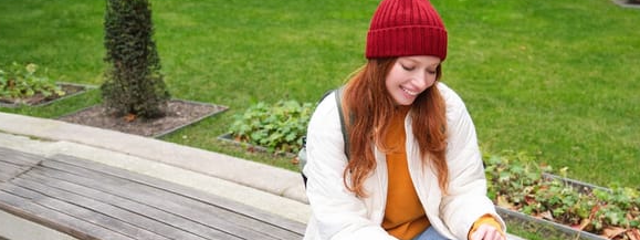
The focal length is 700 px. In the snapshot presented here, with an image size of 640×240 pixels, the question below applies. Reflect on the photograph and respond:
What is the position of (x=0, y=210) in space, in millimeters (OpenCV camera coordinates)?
(-1677, 479, 3854)

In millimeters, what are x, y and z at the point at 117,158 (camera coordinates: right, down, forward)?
(-1447, 279, 5184)

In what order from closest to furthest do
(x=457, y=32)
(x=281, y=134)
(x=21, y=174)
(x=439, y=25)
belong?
(x=439, y=25) < (x=21, y=174) < (x=281, y=134) < (x=457, y=32)

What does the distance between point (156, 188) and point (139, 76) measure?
2.59 m

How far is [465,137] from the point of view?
2795 millimetres

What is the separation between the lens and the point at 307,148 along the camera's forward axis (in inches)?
108

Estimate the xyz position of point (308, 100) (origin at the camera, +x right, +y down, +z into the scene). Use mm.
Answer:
(-108, -205, 7244)

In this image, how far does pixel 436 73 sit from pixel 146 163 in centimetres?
299

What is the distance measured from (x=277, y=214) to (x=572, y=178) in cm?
230

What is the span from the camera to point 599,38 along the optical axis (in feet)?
35.0

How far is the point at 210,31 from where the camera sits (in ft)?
36.0

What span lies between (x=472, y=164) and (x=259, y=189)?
214cm

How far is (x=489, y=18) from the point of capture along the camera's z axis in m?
12.4

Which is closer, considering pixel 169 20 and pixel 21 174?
pixel 21 174

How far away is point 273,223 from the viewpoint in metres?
3.51

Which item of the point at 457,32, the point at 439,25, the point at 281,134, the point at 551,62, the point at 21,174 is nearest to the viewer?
the point at 439,25

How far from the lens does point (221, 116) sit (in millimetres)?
6701

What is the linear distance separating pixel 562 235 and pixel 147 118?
3.96 metres

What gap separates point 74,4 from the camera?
13537mm

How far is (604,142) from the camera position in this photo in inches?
233

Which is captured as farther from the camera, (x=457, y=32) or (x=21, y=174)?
(x=457, y=32)

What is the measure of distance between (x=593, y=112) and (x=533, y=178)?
2571 mm

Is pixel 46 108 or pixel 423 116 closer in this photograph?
pixel 423 116
